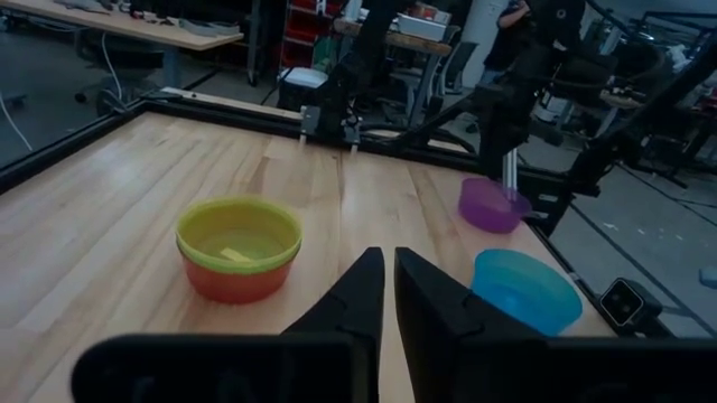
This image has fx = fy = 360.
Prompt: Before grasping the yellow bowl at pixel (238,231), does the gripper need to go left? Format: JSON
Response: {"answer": true}

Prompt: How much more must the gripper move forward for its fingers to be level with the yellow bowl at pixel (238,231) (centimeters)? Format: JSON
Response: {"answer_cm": 26.1}

